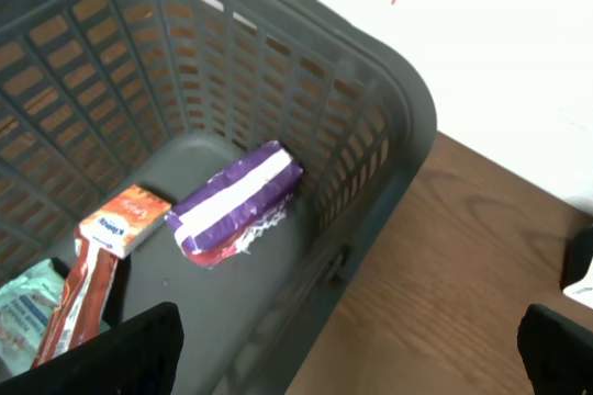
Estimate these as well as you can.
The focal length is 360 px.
Question: Does the grey plastic basket at pixel x=130, y=75 fall inside a 9 inches radius around the gripper's fingertips?
A. Yes
B. No
Answer: B. No

Question: Should the orange box at pixel x=118, y=226 be slid right or left to be centred horizontally, assuming the camera doesn't move?
A. right
B. left
Answer: A. right

Question: In the image, going from the grey plastic basket at pixel x=130, y=75 to the orange box at pixel x=118, y=226, is the direction up or down?
A. up
B. down
Answer: B. down

